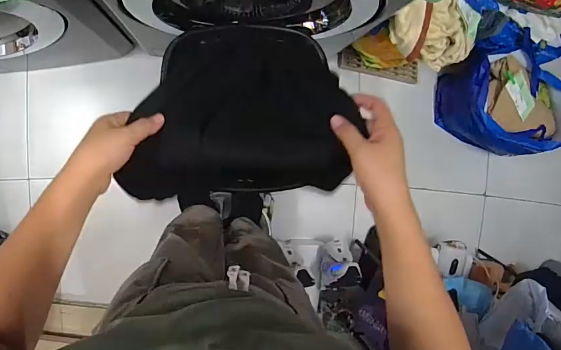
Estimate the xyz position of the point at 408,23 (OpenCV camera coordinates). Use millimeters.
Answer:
(342, -388, 959)

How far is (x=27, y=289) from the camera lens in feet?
0.97

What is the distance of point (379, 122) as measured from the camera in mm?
415

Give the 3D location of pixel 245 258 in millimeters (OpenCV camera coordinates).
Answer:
(-88, 212, 1025)

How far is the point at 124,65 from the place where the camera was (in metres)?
1.21

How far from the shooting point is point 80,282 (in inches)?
51.32

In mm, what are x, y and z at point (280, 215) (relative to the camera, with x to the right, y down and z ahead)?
(1, 139, 1395)

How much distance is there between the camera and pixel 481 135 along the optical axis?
1258 millimetres

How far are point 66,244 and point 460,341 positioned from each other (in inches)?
15.58

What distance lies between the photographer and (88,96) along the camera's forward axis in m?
1.21

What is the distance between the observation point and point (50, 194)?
331mm

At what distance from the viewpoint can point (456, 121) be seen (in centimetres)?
137.1

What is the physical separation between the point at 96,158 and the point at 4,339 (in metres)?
0.19

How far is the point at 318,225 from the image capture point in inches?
56.62
